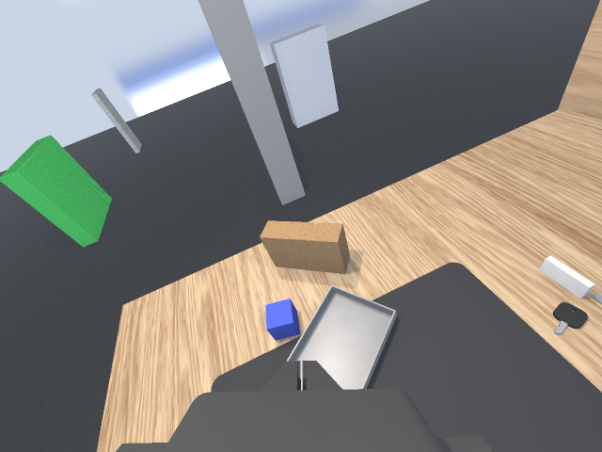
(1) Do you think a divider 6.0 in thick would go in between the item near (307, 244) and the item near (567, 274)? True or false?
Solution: true
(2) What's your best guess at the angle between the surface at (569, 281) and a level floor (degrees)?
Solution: 89 deg
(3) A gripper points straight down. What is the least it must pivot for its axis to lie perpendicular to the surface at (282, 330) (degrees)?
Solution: 89 deg
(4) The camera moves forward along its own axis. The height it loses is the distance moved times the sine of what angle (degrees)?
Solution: 43 deg
